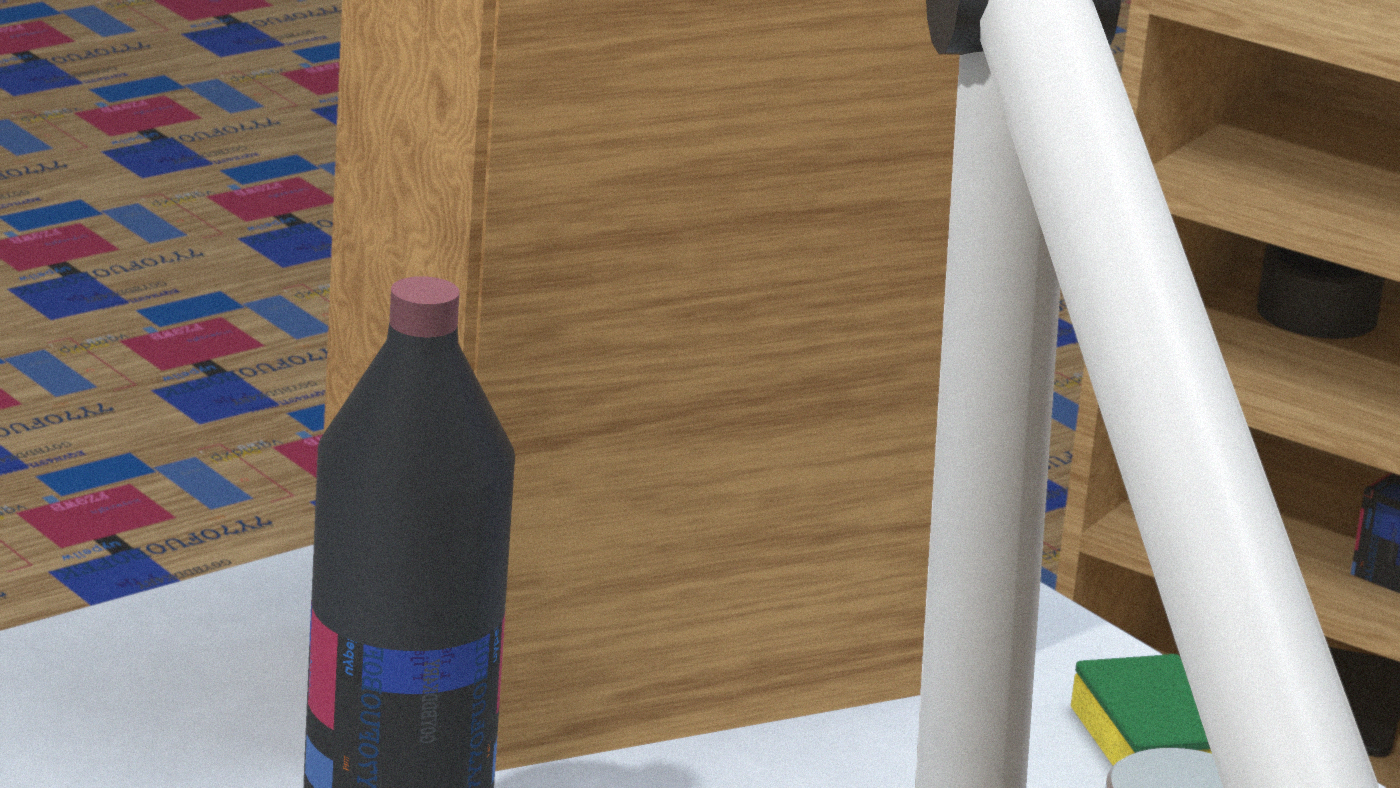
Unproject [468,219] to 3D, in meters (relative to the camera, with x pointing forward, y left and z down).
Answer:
(1.907, 0.108, -0.081)

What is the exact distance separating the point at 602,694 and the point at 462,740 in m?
0.204

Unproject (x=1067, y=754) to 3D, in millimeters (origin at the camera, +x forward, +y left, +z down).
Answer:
(2100, -188, 184)

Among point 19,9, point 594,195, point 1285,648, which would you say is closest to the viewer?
point 1285,648

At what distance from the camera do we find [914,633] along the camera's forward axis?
212.6 centimetres

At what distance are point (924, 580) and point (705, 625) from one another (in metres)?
0.126

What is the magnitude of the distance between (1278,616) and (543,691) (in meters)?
0.819

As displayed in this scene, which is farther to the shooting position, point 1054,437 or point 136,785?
point 1054,437

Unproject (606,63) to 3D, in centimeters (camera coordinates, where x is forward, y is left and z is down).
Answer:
(189.8, 4.3, -15.3)

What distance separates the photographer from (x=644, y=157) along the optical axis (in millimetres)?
1929

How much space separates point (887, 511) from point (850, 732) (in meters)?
0.117

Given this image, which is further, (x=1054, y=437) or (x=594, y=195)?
(x=1054, y=437)

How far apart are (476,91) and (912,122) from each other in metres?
0.233

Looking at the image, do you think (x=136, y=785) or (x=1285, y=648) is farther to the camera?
(x=136, y=785)

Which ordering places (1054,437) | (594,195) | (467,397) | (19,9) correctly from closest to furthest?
(467,397)
(594,195)
(1054,437)
(19,9)

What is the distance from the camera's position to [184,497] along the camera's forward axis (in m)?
3.879

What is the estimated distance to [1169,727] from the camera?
2076 millimetres

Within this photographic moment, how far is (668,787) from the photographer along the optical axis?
203.9 centimetres

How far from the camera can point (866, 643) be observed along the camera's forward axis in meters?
2.114

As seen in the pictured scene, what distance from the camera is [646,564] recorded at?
2.029 meters

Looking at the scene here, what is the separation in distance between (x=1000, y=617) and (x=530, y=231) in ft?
1.370

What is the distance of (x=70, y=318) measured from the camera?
13.871ft

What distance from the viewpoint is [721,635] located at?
2.069m
